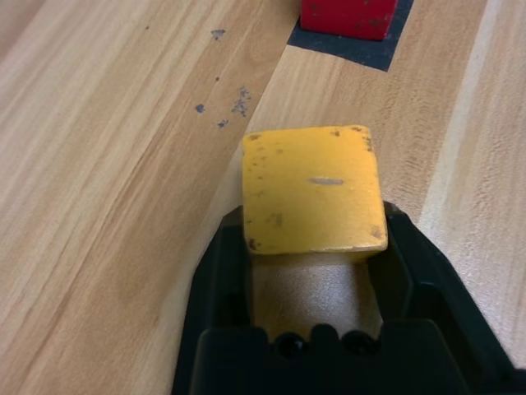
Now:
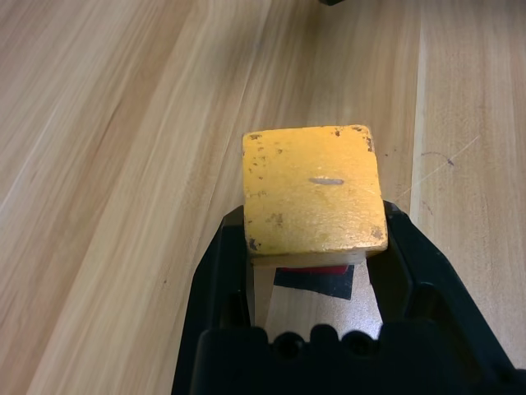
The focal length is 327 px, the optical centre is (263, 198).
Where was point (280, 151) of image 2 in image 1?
moved
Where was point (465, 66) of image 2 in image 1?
out of view
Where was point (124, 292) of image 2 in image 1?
[98, 35]
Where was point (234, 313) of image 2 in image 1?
on the gripper
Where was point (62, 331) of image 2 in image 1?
[13, 67]
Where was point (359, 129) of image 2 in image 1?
moved
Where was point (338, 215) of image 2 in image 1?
moved
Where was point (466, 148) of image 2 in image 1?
out of view
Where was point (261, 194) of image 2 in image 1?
moved
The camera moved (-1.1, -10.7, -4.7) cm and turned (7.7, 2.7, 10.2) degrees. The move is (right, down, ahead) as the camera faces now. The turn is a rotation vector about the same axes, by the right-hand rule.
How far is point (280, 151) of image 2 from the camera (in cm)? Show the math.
In image 1: it moved, so can't triangulate
Estimated depth: about 10.7 cm
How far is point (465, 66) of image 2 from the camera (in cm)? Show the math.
In image 1: out of view, so can't triangulate
Estimated depth: about 25.6 cm
